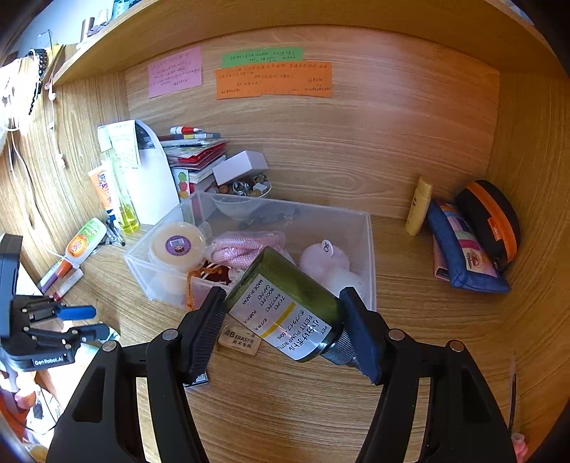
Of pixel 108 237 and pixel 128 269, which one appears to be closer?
pixel 128 269

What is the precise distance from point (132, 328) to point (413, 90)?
524 millimetres

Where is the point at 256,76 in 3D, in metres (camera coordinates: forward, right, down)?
(0.300, -0.042, -0.272)

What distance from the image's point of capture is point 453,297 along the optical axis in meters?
0.230

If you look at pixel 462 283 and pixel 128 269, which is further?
pixel 128 269

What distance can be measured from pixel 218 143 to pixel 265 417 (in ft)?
1.276

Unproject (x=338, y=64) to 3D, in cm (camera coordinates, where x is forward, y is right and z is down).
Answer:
(25.8, 8.9, -27.0)

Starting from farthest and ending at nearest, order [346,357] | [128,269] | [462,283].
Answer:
[128,269] > [462,283] > [346,357]

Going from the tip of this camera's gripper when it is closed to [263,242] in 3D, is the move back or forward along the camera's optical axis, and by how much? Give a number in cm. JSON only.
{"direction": "forward", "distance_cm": 9.3}

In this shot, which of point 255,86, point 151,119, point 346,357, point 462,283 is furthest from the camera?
point 151,119

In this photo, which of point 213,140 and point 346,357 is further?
point 213,140

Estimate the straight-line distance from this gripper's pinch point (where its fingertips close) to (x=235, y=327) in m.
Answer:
0.110

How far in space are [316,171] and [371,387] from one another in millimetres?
341

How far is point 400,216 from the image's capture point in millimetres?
382

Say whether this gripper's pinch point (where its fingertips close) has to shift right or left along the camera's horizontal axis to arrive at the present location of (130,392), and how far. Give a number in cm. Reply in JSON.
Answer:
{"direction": "left", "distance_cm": 5.4}

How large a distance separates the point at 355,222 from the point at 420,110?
8.96 inches

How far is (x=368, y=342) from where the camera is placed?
6.8cm

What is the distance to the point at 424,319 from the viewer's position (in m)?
0.213

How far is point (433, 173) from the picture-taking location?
0.314 metres

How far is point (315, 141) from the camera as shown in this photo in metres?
0.349

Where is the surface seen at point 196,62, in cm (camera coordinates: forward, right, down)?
(29.5, -16.1, -32.9)

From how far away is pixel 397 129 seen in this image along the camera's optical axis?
0.969ft

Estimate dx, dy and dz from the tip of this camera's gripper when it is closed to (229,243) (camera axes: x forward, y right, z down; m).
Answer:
(0.086, -0.053, -0.030)

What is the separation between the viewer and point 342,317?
3.73 inches

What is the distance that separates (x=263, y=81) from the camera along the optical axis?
30.4 cm

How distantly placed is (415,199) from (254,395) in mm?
357

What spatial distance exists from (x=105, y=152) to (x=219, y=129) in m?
0.221
